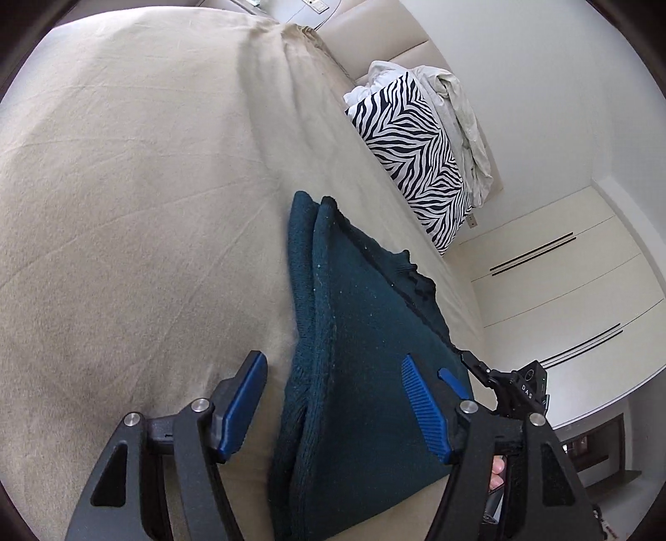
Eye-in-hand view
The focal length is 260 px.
| lens-to-pixel (434, 311) distance (cm) | 42.2 |
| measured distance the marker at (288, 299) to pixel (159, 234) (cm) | No marker in this image. |
| camera-nearest of pixel (187, 190) and pixel (500, 232) | pixel (187, 190) |
| pixel of the beige bed sheet | (146, 208) |
